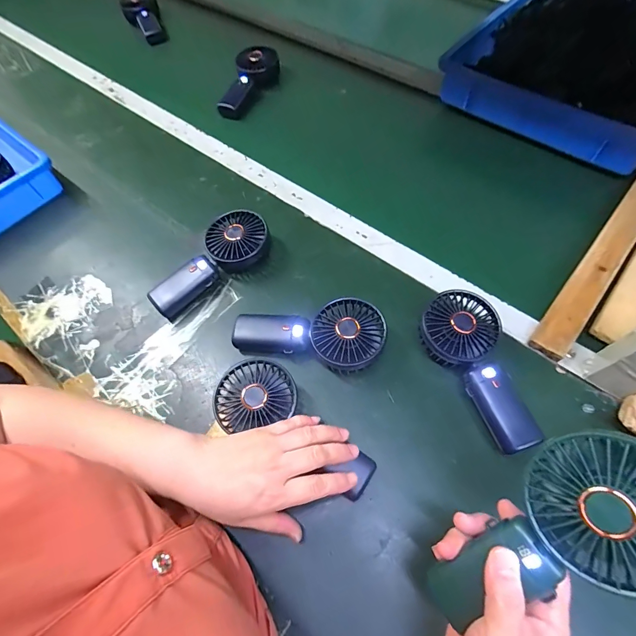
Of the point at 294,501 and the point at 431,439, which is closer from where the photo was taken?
the point at 294,501

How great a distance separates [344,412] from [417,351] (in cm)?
11.9

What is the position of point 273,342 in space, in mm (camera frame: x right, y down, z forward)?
(-54, 29, 424)

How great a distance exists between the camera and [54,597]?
0.172 m

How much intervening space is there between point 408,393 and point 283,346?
155mm

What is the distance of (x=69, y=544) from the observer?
192 mm

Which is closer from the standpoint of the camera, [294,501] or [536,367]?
[294,501]

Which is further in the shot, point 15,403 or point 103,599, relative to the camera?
point 15,403

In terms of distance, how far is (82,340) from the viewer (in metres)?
0.469

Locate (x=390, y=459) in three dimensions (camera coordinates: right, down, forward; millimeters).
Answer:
(78, 152, 379)

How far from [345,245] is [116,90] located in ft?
2.164

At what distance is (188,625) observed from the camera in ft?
0.627

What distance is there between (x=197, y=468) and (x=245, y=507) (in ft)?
0.170

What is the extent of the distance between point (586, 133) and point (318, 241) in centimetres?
45.6

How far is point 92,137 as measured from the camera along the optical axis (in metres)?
0.699

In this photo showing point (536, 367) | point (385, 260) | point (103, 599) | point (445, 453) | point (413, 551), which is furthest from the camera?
point (385, 260)

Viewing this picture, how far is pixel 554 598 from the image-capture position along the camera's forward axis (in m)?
0.230

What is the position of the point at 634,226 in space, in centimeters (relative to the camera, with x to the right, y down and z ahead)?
(44.3, -12.8, 49.5)

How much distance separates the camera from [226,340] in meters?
0.464

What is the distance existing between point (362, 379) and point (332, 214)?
27.3 cm

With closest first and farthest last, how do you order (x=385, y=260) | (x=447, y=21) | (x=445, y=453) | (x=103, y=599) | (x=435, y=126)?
(x=103, y=599) < (x=445, y=453) < (x=385, y=260) < (x=435, y=126) < (x=447, y=21)

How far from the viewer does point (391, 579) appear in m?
0.328

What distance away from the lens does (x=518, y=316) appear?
1.496 feet
